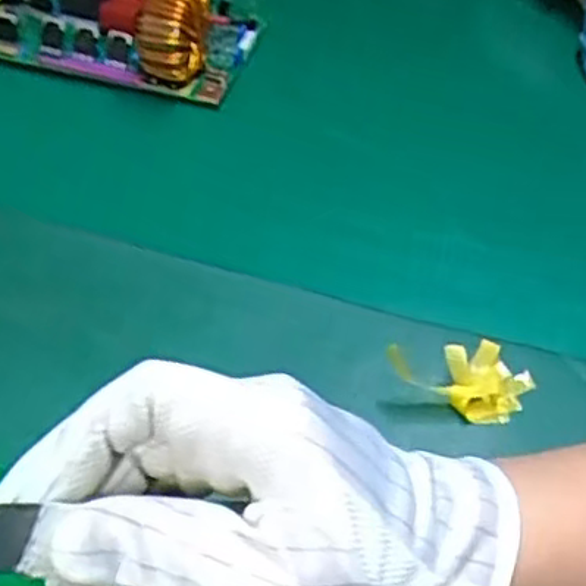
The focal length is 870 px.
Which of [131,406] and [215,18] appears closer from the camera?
[131,406]

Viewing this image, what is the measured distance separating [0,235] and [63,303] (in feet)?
0.21

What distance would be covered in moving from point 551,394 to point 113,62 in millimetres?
364

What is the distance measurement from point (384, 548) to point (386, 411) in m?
0.19

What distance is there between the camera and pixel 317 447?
240 millimetres

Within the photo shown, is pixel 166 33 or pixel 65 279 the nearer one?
pixel 65 279

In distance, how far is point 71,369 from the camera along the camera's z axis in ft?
1.43

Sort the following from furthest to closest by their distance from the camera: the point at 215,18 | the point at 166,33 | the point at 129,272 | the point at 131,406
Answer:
1. the point at 215,18
2. the point at 166,33
3. the point at 129,272
4. the point at 131,406

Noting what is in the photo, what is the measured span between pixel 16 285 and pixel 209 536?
0.851 ft

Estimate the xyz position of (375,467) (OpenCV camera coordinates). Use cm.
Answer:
(2.4, 5.1, 25.4)

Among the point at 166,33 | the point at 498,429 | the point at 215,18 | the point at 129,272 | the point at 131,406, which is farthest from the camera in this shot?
the point at 215,18

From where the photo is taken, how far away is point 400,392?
43.1cm

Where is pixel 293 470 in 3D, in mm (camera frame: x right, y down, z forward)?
(0, 48, 237)

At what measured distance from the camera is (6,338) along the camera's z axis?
44.0 centimetres

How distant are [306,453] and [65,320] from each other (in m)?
0.24

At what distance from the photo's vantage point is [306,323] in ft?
1.52

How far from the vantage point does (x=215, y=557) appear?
236 millimetres

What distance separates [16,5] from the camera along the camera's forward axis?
636 mm

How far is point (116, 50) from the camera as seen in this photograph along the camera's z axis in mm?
592

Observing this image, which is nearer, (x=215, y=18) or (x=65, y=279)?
(x=65, y=279)

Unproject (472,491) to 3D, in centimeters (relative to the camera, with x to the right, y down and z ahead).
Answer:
(5.8, 6.4, 28.0)

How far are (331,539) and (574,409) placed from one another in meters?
0.23

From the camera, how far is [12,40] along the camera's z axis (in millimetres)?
607
